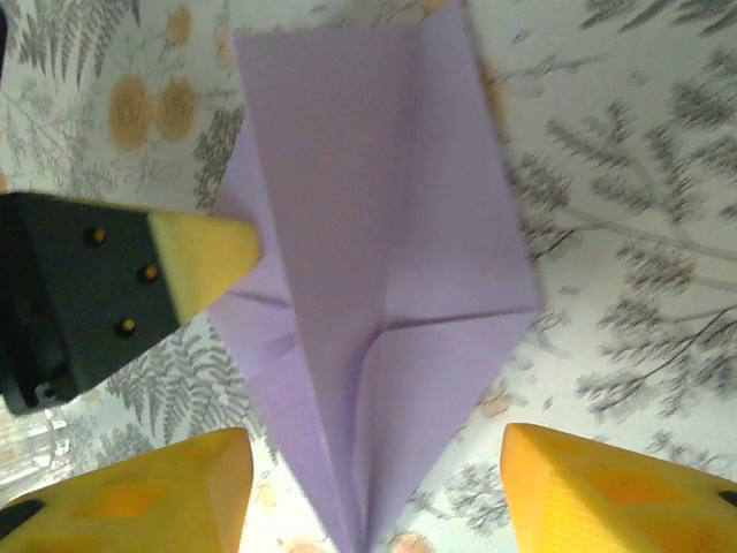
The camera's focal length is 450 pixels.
How far past the fingertips, in the pointing direction, is the lilac paper plane at (389, 298)?
(1) 25.3 centimeters
(2) 13.6 centimeters
(3) 7.4 centimeters
(4) 46.8 centimeters
(3)
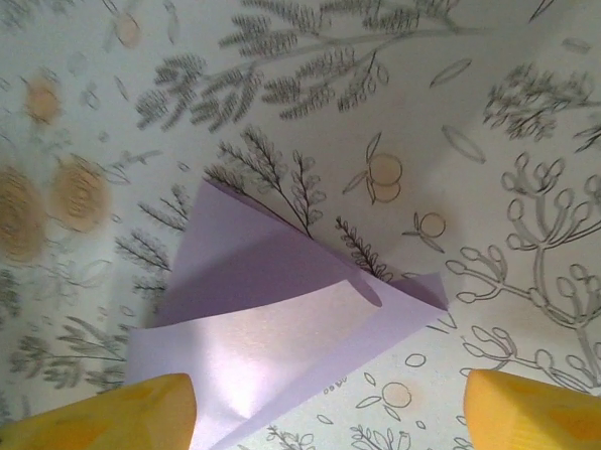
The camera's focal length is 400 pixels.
How far past the fingertips, in the pointing direction, is the lilac paper plane at (269, 317) in cm?
2.3 centimeters
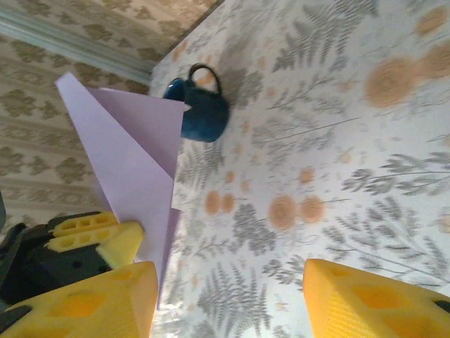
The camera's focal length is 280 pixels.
How far past the fingertips, in the pointing direction, is the lilac paper plane at (129, 130)?
(1) 26.1 centimeters
(2) 12.2 centimeters
(3) 119.4 centimeters
(4) 55.8 centimeters
(2)
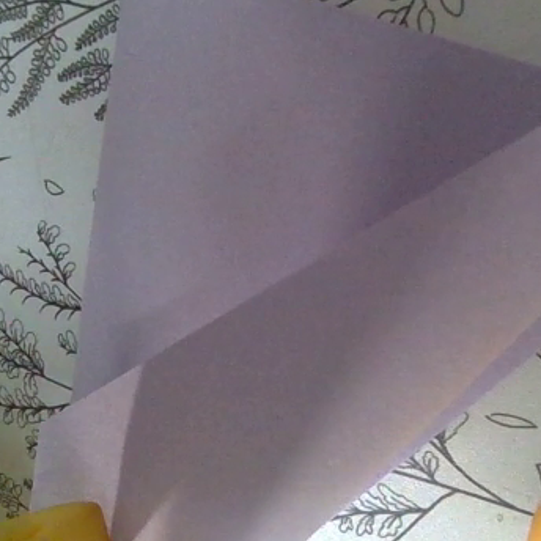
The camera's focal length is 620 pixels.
How far past the fingertips, in the pointing direction, is the paper at (337, 272) in cm?
0.7 centimeters
